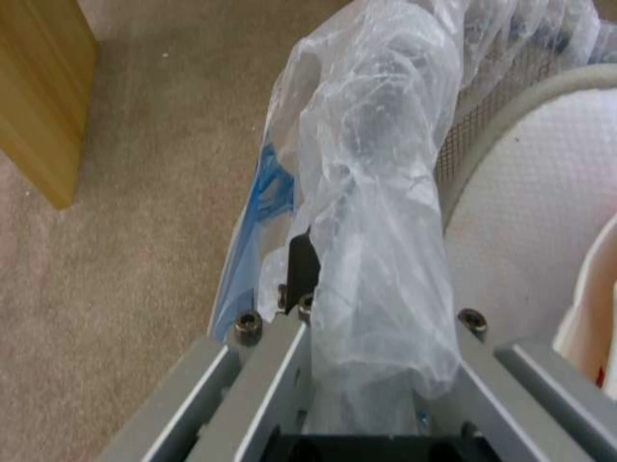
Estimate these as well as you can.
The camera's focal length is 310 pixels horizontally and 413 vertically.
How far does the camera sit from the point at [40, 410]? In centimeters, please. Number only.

39.1

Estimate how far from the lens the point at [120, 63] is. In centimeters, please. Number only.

70.0

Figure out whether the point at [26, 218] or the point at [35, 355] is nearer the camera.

point at [35, 355]

